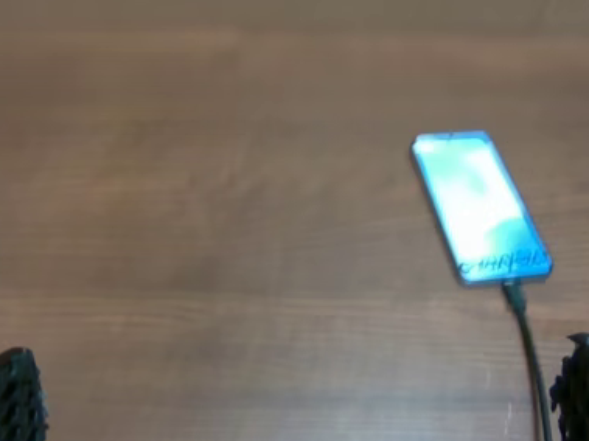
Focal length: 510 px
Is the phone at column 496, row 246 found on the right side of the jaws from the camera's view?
Yes
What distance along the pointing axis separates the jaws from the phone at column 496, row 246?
Approx. 27.3 centimeters
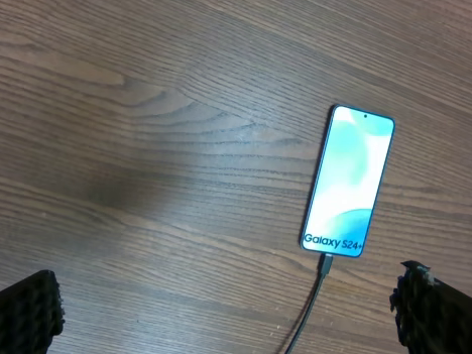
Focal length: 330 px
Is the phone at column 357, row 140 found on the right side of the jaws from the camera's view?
Yes
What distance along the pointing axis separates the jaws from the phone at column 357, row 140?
Approx. 25.0 centimeters
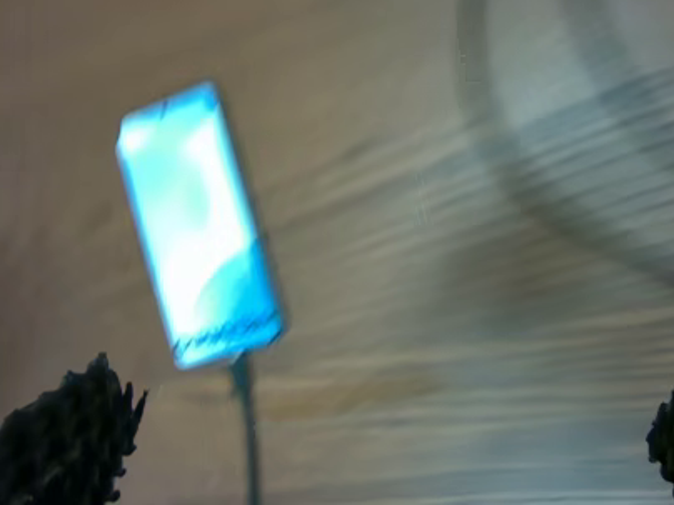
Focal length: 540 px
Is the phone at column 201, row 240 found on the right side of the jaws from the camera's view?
No
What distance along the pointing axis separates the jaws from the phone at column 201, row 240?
Approx. 21.1 centimeters
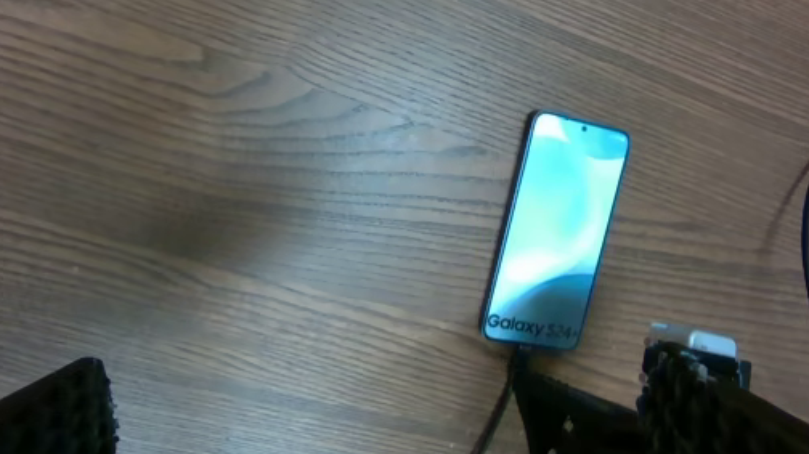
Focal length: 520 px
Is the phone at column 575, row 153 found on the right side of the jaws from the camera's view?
Yes
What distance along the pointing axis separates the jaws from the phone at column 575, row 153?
Approx. 25.3 centimeters
